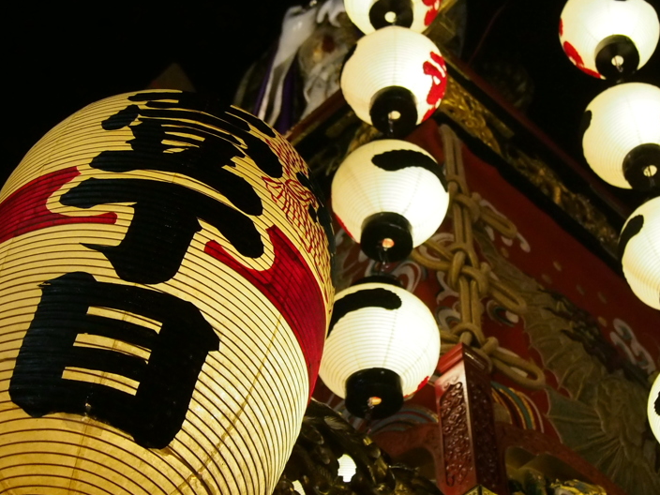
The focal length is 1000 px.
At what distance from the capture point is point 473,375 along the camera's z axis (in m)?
3.36

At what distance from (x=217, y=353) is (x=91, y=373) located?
0.70 feet

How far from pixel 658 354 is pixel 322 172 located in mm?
1959

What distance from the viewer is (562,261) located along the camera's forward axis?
16.4 ft

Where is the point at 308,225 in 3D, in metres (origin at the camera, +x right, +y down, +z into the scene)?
(-0.04, -0.04, 2.02)

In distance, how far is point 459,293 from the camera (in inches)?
153

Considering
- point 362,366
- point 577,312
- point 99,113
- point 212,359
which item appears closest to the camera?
point 212,359

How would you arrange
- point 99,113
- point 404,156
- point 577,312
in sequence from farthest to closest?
point 577,312, point 404,156, point 99,113

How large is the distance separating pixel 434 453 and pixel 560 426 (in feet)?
2.52

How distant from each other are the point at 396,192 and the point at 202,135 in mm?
1616

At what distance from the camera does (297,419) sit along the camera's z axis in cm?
182

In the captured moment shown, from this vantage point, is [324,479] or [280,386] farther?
[324,479]

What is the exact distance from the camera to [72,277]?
1610 mm

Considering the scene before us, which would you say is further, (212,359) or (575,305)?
(575,305)

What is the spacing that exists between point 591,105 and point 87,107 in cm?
279

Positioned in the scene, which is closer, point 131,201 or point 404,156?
point 131,201

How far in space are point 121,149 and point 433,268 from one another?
2291 millimetres

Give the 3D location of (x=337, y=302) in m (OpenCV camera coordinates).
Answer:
(0.02, 0.18, 3.22)

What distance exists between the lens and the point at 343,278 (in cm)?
441

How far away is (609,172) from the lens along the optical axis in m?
4.34

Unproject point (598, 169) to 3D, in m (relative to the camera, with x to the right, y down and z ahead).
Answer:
(1.19, -0.35, 4.37)

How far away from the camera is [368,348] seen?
307cm

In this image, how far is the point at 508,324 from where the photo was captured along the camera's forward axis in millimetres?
4126
